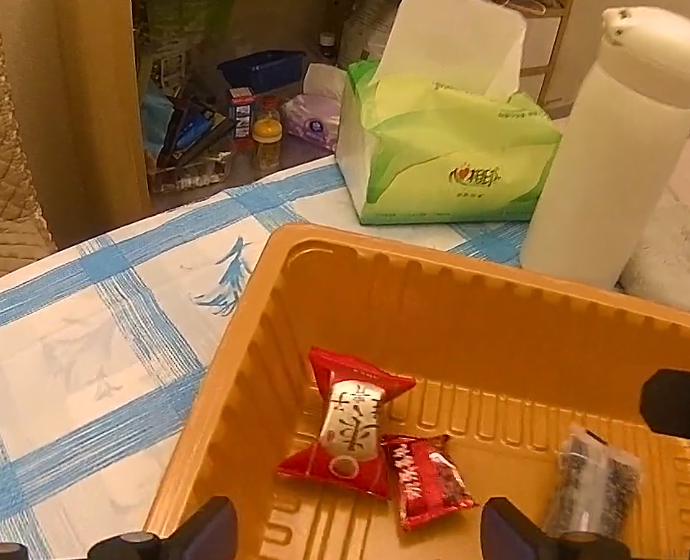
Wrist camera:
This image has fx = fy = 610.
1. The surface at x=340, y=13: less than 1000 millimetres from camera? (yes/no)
No.
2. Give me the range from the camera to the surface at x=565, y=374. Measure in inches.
11.7 inches.
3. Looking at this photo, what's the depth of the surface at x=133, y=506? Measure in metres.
Somewhere near 0.245 metres.
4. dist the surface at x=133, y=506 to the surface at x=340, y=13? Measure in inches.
About 45.3 inches, straight-line.
